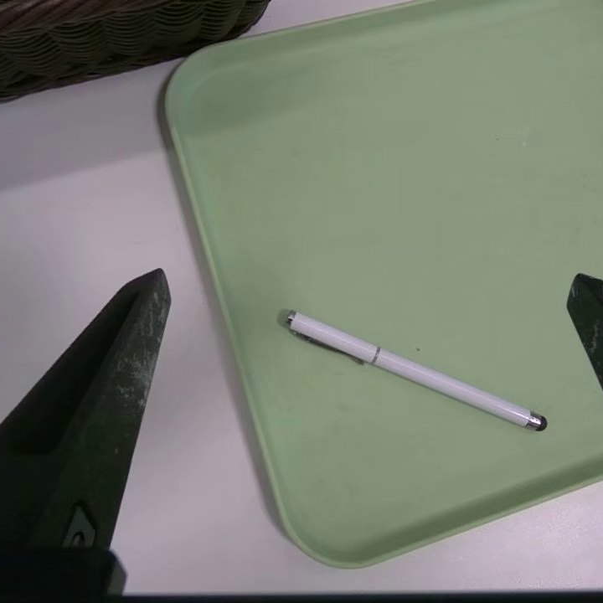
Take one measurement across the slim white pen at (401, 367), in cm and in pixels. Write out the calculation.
Actual size ≈ 13.7 cm
Edge pixels: (286, 319), (545, 428)
Size in pixels = sqrt((545 - 286)^2 + (428 - 319)^2) = 281 px
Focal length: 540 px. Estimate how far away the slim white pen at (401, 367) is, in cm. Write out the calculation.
Depth = focal length * actual size / size in pixels = 540 * 13.7 / 281 = 26.3 cm
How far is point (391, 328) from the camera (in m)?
0.273
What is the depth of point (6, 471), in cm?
7.1
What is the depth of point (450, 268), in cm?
28.1
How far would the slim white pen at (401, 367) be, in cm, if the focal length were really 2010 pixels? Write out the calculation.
Depth = focal length * actual size / size in pixels = 2010 * 13.7 / 281 = 98.0 cm
